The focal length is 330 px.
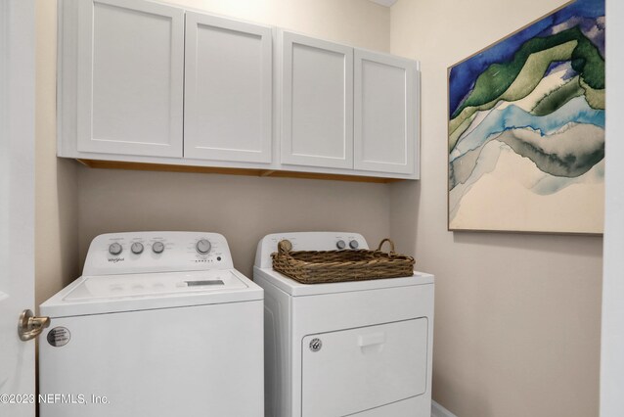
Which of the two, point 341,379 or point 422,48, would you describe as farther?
point 422,48

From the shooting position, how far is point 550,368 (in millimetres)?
1358

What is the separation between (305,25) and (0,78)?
179 cm

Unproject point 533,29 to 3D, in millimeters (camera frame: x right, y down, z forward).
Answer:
(953, -768, 1411)

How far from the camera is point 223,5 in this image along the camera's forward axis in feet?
6.18

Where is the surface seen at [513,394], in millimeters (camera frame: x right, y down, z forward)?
(918, 847, 1489)

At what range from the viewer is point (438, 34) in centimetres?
192

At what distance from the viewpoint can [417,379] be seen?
1.54m

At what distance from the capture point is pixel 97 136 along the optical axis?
4.56 feet

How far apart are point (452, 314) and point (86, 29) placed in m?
2.22

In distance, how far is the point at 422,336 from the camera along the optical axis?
155cm

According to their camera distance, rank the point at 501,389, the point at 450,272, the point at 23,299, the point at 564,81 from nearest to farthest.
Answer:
the point at 23,299 < the point at 564,81 < the point at 501,389 < the point at 450,272

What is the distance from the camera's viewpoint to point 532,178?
1.40m

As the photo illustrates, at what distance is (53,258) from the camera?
130 cm

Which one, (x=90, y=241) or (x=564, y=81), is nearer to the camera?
(x=564, y=81)

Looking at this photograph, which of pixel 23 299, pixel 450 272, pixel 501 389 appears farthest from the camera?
pixel 450 272

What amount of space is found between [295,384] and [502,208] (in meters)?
1.20

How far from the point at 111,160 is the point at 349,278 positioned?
116cm

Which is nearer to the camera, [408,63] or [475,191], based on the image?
[475,191]

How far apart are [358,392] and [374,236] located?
1.11 metres

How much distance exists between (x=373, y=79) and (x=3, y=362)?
1.93 m

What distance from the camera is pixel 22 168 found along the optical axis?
74 centimetres

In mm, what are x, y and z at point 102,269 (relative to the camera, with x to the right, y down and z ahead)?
(-938, 273, 1464)
